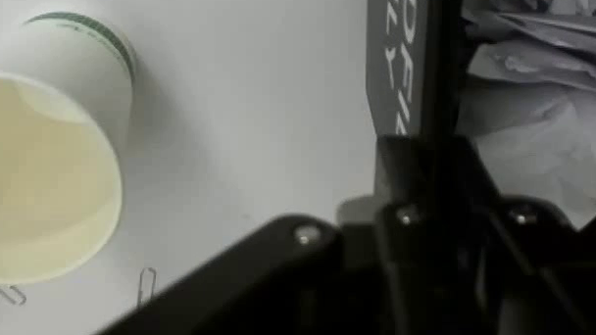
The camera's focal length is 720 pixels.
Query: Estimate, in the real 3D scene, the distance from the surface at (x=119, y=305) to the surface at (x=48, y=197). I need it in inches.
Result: Roughly 5.2 in in a straight line.
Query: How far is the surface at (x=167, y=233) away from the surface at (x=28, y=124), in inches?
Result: ~4.1 in
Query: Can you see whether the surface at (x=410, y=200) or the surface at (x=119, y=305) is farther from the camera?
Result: The surface at (x=119, y=305), by depth.
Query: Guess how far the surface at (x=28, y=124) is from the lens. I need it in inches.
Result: The camera is 12.3 in from the surface at (x=28, y=124).
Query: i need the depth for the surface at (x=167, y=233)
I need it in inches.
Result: Close to 15.3 in.
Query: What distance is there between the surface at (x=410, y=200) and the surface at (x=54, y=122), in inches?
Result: Roughly 9.2 in.
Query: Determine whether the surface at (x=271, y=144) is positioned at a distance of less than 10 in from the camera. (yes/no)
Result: no
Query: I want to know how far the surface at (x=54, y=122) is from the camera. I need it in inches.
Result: 12.9 in from the camera.
